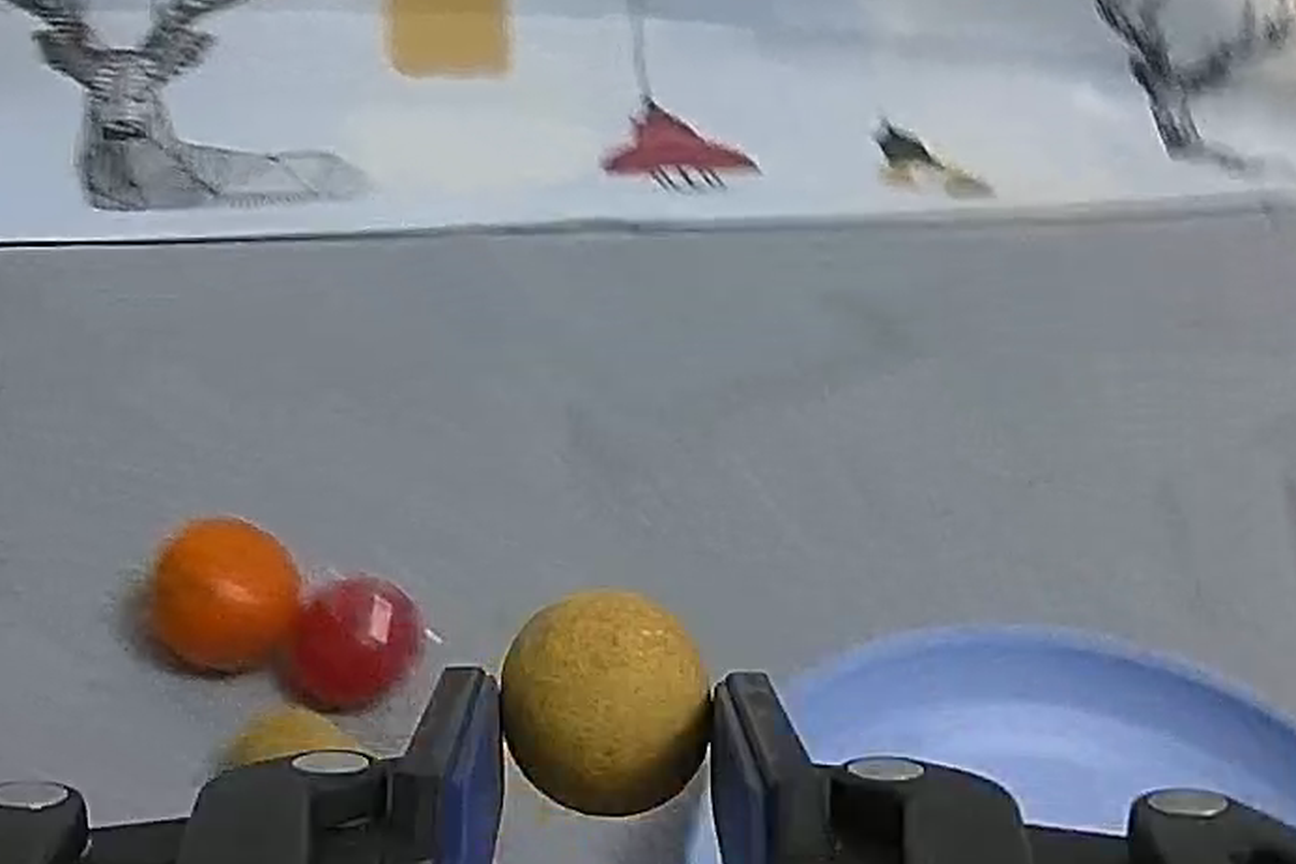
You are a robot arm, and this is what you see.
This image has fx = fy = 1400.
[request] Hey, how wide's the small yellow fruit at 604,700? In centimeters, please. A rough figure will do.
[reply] That'd be about 2 cm.
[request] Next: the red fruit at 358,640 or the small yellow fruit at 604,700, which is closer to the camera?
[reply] The small yellow fruit is nearer.
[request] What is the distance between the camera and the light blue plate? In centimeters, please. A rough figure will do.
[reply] 35 cm.
